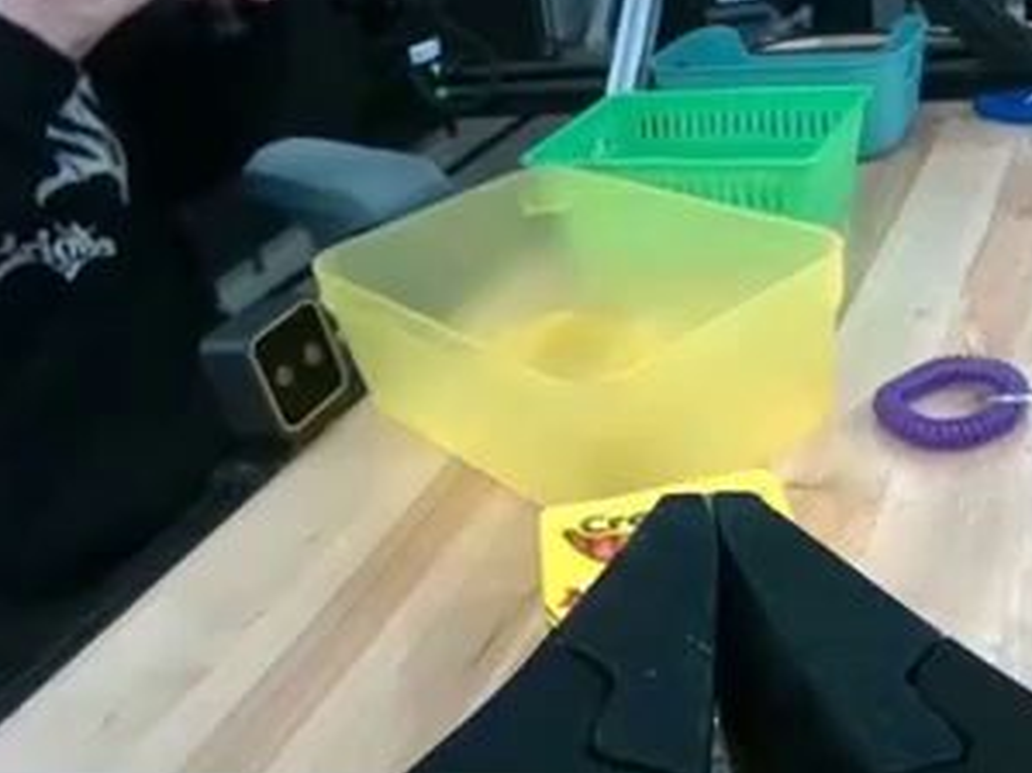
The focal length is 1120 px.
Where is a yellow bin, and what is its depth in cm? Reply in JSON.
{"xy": [585, 315], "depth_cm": 51.0}
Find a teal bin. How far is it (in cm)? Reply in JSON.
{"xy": [709, 60], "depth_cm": 72.2}
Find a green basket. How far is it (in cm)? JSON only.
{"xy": [723, 125], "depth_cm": 61.1}
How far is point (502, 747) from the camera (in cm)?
6.0
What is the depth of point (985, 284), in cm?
48.4
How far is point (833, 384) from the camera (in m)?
0.407
